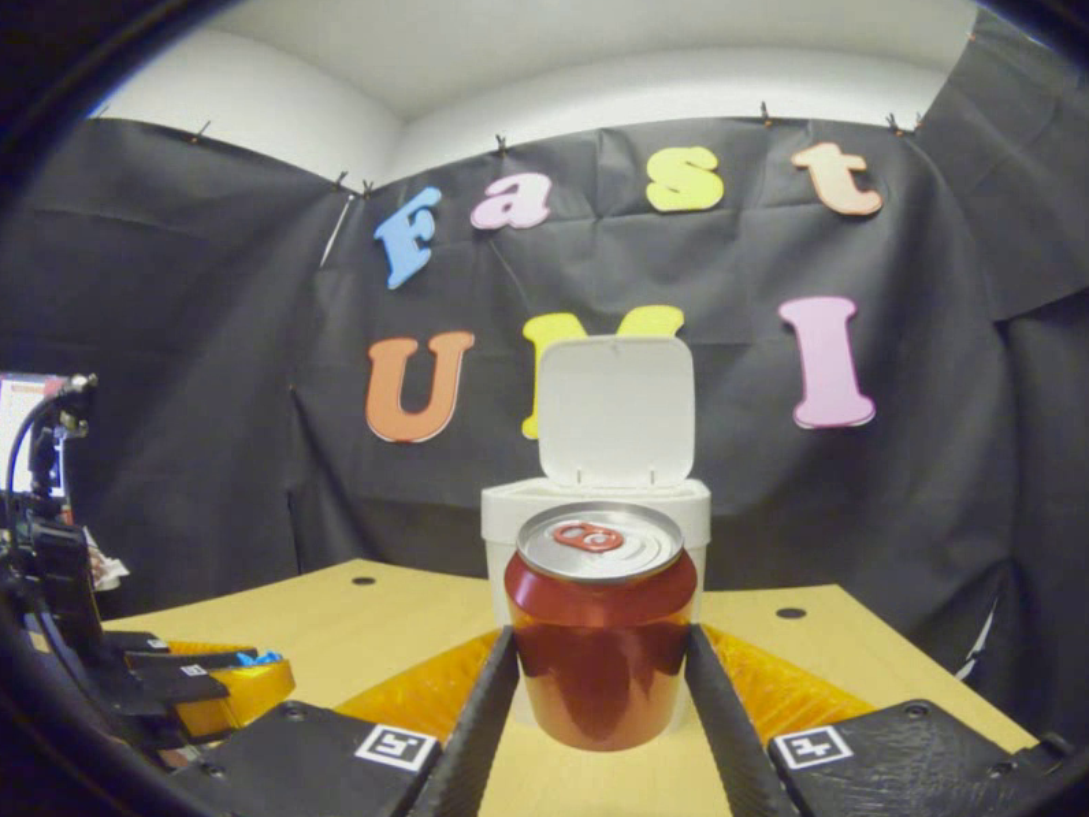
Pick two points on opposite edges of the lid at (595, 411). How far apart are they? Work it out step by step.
Real span ≈ 19.5 cm
Edge pixels: (538, 411), (694, 411)
Span in the image = 694 - 538 = 156 px
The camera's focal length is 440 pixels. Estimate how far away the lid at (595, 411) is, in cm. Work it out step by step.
Depth = focal length * real span / span in the image = 440 * 19.5 / 156 = 55.0 cm
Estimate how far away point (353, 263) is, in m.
1.11
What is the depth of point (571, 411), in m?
0.55
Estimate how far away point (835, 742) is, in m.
0.06
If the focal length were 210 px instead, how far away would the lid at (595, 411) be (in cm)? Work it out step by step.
Depth = focal length * real span / span in the image = 210 * 19.5 / 156 = 26.2 cm
